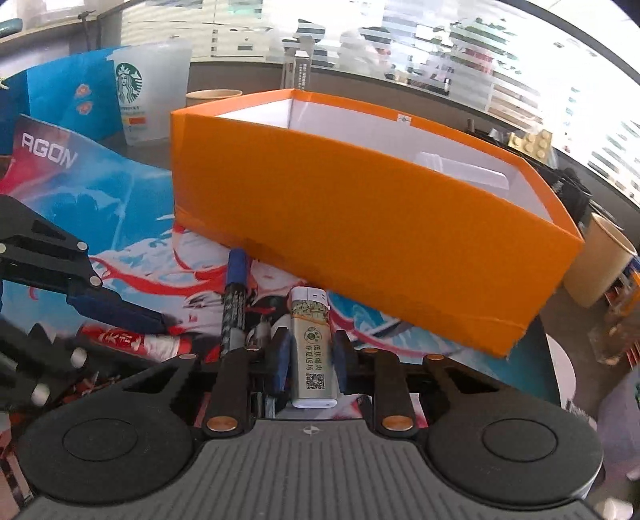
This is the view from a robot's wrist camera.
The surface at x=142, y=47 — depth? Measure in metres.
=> Close to 0.299m.
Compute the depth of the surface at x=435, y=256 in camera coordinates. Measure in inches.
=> Maybe 6.0in.
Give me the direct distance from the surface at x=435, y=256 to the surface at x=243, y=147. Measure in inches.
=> Looks like 5.0in.
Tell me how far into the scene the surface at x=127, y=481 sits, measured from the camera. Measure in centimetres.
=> Looks like 3.2cm.
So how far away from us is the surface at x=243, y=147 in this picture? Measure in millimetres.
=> About 169mm from the camera.
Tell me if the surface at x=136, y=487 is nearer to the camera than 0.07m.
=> Yes.
